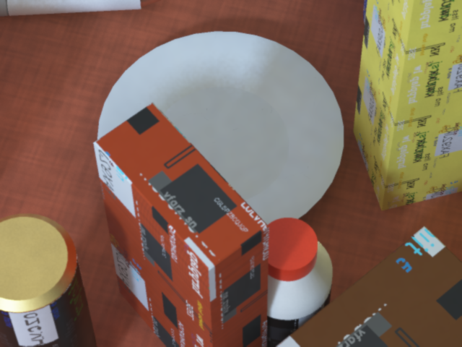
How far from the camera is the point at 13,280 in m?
0.739

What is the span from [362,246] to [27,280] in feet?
0.767

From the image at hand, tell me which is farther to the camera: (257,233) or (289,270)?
(289,270)

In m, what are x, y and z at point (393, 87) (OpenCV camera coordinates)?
(0.084, -0.045, 0.807)

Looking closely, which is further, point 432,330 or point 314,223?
point 314,223

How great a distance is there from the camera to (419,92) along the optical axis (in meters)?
0.801

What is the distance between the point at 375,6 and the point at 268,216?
152 millimetres

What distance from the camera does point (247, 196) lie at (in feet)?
2.981

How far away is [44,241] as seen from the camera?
0.749 m

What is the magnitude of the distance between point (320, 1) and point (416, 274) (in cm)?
24.3

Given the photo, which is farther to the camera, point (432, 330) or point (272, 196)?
point (272, 196)

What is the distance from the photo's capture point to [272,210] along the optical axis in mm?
895

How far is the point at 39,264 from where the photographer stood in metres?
0.744

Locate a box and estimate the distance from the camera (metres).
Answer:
(182,238), 0.711 metres

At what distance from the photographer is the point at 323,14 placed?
3.206 feet

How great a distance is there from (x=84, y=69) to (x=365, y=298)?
261 millimetres

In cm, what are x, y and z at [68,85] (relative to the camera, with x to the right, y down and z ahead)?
(-10.0, -5.4, 95.3)

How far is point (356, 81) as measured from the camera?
0.952 m
